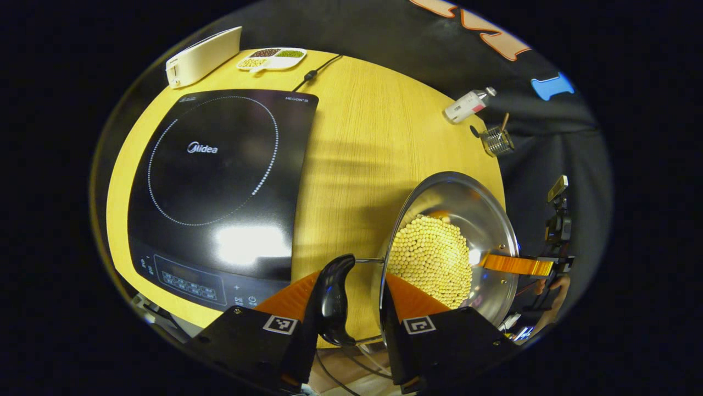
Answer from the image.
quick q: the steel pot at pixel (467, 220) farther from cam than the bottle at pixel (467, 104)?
No
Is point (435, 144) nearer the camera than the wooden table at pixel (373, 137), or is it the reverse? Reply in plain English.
The wooden table at pixel (373, 137) is nearer the lens.
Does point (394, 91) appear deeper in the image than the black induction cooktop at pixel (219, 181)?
Yes
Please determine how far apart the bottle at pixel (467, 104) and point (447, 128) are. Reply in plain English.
The distance is about 105mm.
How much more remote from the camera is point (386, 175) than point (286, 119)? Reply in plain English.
Roughly 88mm.
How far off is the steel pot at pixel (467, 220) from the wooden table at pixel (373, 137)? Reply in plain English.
220mm or so.
